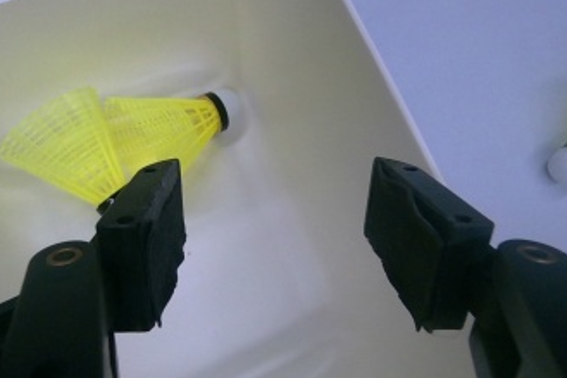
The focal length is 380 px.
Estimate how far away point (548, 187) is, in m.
0.272
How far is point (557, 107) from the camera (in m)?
0.284
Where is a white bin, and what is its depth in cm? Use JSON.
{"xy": [286, 335], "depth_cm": 23.6}
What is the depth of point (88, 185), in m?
0.209
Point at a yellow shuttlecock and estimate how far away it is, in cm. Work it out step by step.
Location: (57, 145)
Endpoints: (40, 109), (86, 201)
Size in pixels = √((86 - 40)² + (201 - 109)²) = 103 px
Physical size ≈ 5.4 cm
Distance from the camera = focal length · physical size / size in pixels = 380 · 5.4 / 103 = 19.9 cm
